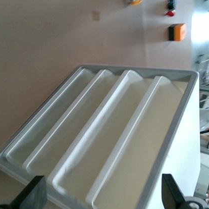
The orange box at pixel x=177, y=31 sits 0.929 m from the camera.
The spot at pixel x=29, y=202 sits 0.124 m from the camera.
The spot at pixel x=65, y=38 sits 0.450 m from the camera.
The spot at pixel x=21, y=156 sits 0.362 m from the camera.
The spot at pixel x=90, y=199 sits 0.242 m from the camera.
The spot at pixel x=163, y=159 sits 0.244 m from the camera.
